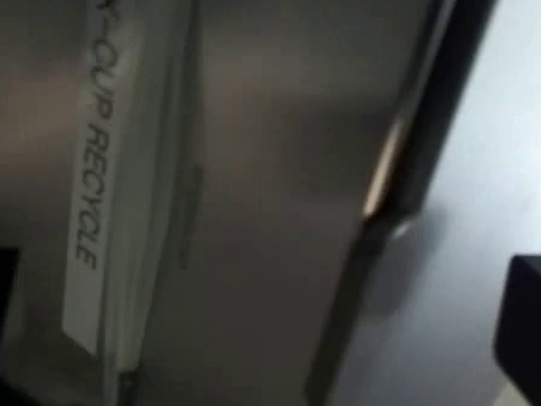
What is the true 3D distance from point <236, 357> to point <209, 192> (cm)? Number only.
3.4
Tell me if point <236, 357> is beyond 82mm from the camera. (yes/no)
Yes.
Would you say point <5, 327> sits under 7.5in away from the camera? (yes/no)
Yes.
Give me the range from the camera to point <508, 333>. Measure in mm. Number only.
169
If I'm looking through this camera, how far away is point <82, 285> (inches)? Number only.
8.1
